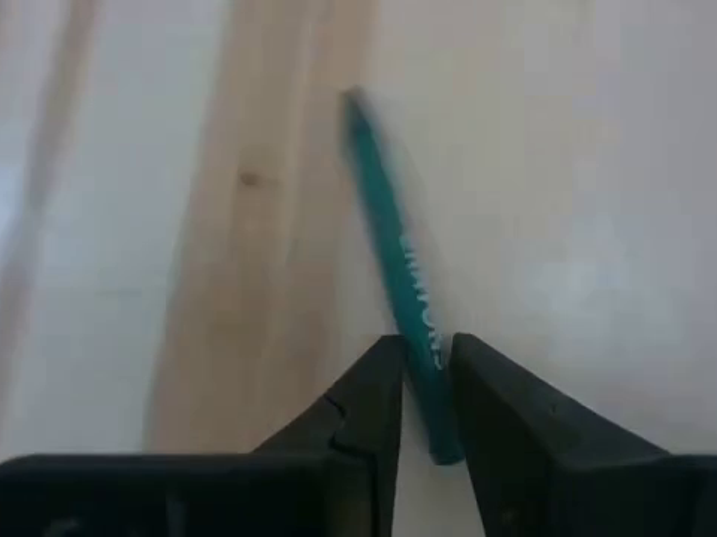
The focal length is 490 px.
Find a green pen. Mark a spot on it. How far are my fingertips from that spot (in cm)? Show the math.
Where the fingertips would meet: pixel (429, 355), depth ≈ 10.9 cm
Green pen: pixel (396, 269), depth ≈ 11.2 cm
Ahead = object depth - fingertip depth = 11.2 - 10.9 = 0.3 cm
Right of the fingertips ≈ -0.7 cm
Down from the fingertips ≈ -1.9 cm
Straight-line distance = sqrt(ahead^2 + right^2 + down^2) = sqrt(0.3^2 + (-0.7)^2 + (-1.9)^2) = 2.0 cm
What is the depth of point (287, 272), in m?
0.114
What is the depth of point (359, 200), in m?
0.116
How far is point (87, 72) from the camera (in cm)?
12.5
